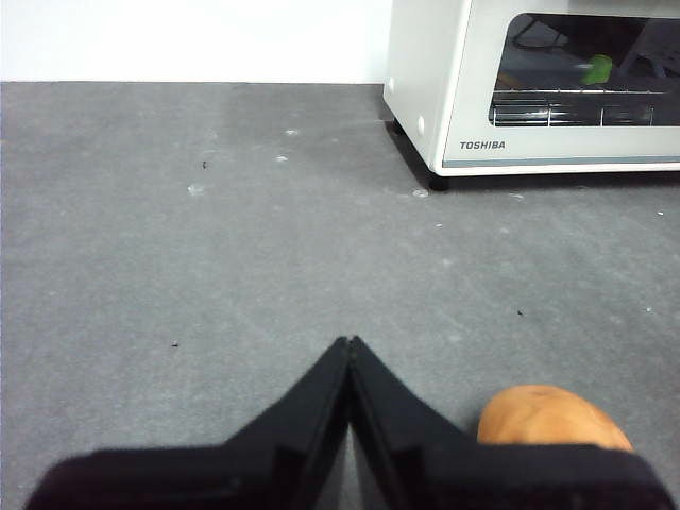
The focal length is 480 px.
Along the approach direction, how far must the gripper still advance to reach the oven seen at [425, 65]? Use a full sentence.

The forward distance from the fingertips along the approach axis to the oven seen at [425, 65] is 0.363 meters.

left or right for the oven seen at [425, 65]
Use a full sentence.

Aligning the TCP with the oven seen at [425, 65] requires a shift to the right.

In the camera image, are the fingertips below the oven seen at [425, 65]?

Yes.

